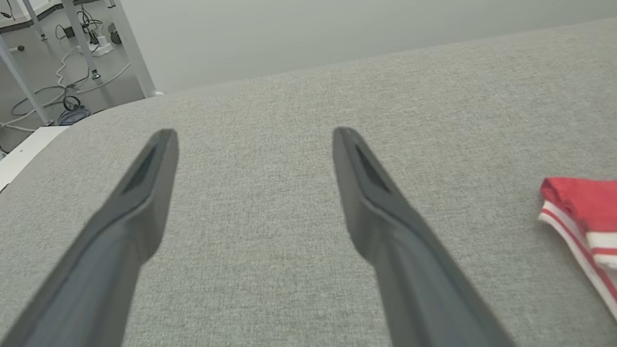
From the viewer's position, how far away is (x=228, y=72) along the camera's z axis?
71.0 centimetres

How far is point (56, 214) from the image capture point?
0.32 meters

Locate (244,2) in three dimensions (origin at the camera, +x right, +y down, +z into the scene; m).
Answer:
(-0.103, -0.286, 0.618)

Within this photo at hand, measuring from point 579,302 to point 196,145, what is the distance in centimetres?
28.0

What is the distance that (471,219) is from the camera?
9.88 inches

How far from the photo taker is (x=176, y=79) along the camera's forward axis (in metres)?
0.72

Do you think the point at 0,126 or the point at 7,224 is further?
the point at 0,126

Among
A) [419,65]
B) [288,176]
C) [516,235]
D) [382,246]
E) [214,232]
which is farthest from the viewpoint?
[419,65]

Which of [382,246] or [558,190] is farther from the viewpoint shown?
[558,190]

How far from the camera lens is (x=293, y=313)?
0.740 ft

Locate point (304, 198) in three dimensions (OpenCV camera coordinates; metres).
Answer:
(-0.003, 0.017, 0.282)

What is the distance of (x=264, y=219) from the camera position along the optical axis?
0.896 ft

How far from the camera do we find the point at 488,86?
35.1 cm

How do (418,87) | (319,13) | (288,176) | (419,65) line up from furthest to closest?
(319,13), (419,65), (418,87), (288,176)

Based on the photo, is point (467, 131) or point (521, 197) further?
point (467, 131)

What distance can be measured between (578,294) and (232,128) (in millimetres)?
266

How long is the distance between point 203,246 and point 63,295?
0.685 ft

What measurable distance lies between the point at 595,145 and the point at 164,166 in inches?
11.39

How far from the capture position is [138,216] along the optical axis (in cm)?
7.6

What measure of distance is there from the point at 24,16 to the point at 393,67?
9.189ft

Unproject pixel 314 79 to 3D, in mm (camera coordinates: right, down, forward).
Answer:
(8, -101, 419)

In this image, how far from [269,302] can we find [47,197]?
25.2 cm

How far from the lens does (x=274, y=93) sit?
0.41 m
